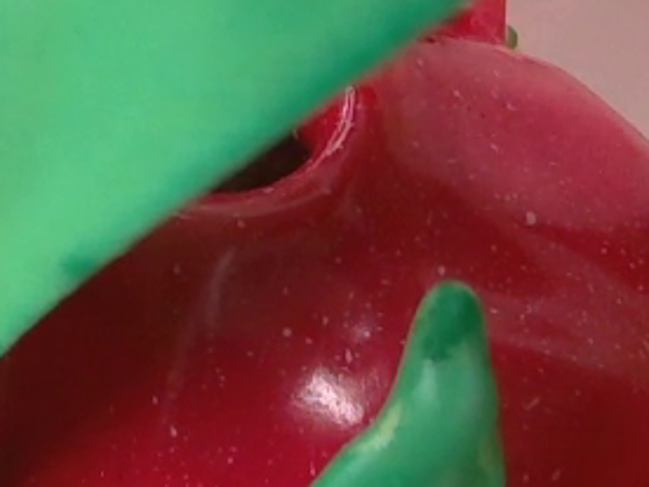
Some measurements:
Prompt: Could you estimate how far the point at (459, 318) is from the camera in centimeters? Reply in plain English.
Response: The depth of the point at (459, 318) is 6.7 centimetres.

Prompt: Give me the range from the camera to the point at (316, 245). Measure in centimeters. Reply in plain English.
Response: The point at (316, 245) has a depth from the camera of 7.3 centimetres.

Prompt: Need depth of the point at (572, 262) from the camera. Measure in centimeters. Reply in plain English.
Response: The depth at the point at (572, 262) is 7.5 centimetres.

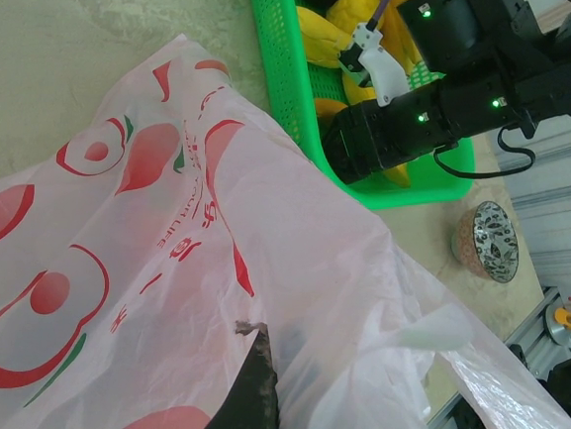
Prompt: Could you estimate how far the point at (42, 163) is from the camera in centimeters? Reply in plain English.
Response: The depth of the point at (42, 163) is 27.2 centimetres.

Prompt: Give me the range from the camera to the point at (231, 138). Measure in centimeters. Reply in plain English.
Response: The point at (231, 138) has a depth from the camera of 16.6 centimetres.

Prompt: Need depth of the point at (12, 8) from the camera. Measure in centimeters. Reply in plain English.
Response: The depth at the point at (12, 8) is 30.3 centimetres.

